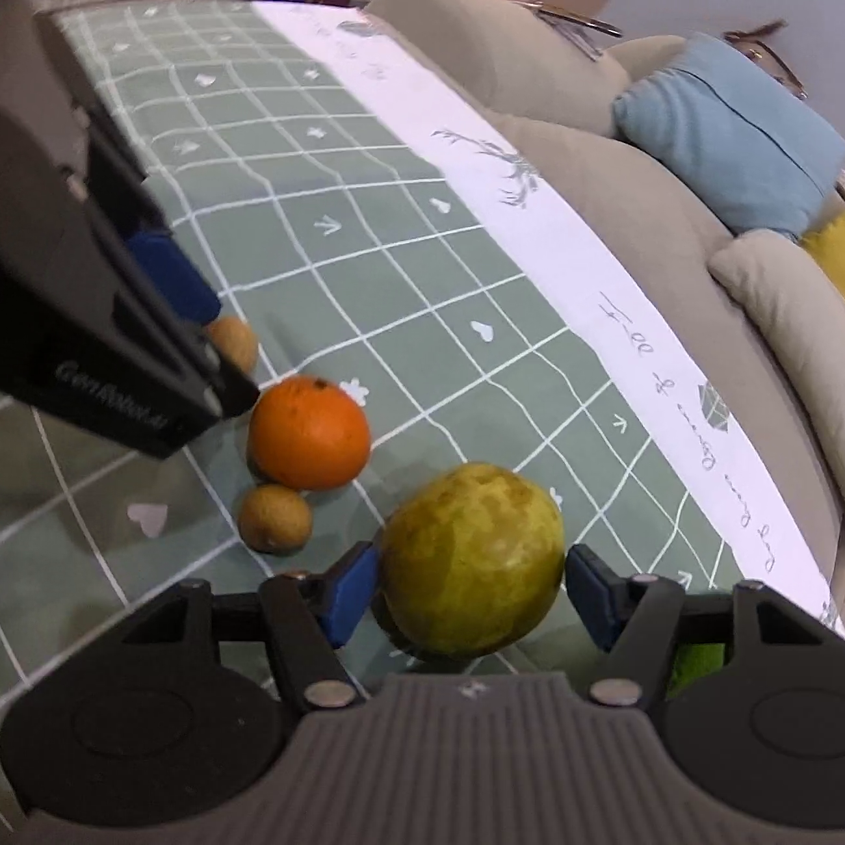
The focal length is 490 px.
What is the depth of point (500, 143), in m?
0.415
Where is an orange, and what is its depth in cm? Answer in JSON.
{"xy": [309, 432], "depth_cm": 15.0}
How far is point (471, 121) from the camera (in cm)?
40.9
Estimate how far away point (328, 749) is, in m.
0.042
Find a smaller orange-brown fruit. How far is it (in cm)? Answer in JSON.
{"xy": [273, 515], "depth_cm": 14.7}
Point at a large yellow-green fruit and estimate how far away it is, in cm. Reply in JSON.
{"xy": [472, 556], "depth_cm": 14.2}
